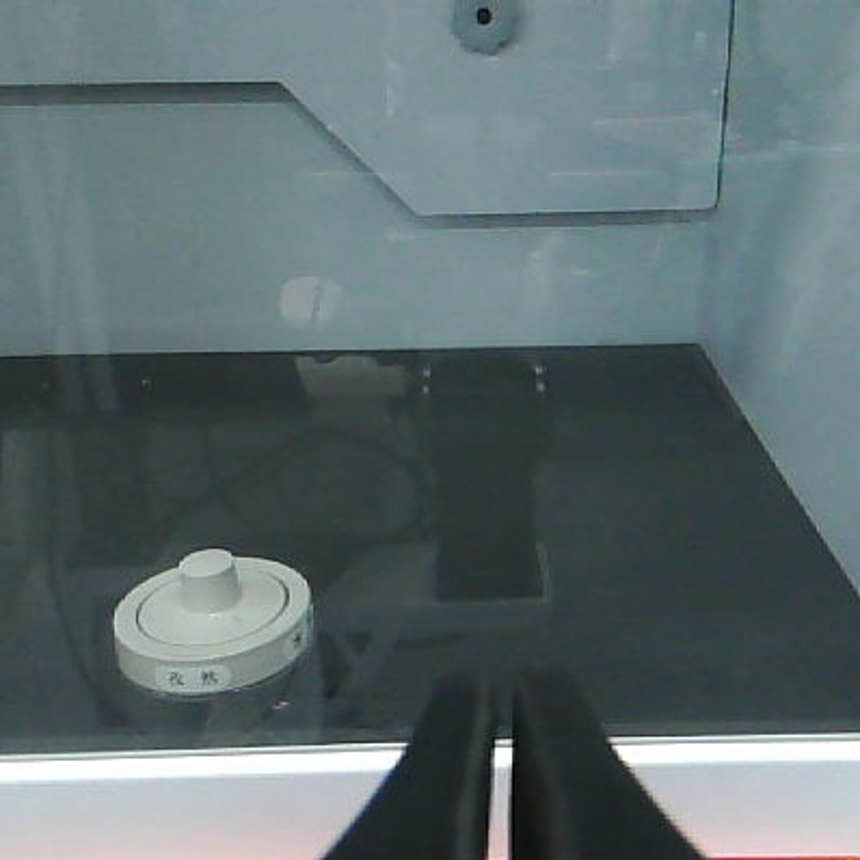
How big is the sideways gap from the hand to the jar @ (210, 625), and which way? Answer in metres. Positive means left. 0.119
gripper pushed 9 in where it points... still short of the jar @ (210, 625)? Yes.
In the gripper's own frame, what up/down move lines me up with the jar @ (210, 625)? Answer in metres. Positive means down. 0.139
